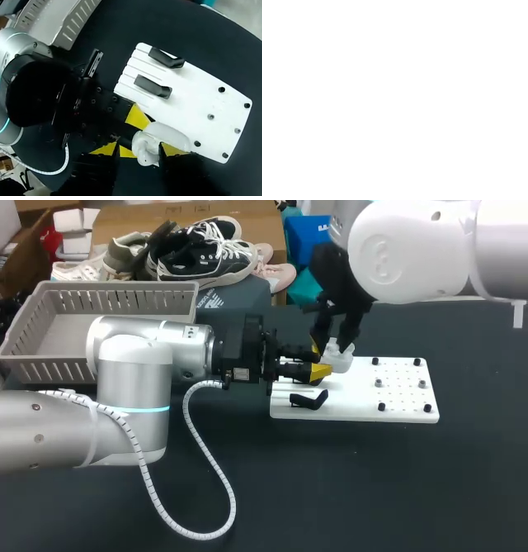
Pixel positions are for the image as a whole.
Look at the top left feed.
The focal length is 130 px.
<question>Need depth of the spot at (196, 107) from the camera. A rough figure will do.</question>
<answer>Its depth is about 9 in.</answer>
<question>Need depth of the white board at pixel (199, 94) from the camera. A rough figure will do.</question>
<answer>Its depth is about 9 in.</answer>
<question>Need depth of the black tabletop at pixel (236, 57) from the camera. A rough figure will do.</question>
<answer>Its depth is about 9 in.</answer>
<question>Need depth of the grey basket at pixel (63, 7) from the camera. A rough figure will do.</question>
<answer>Its depth is about 13 in.</answer>
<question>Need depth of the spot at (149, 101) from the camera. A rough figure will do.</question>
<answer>Its depth is about 10 in.</answer>
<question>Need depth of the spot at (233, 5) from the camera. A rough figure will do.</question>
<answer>Its depth is about 34 in.</answer>
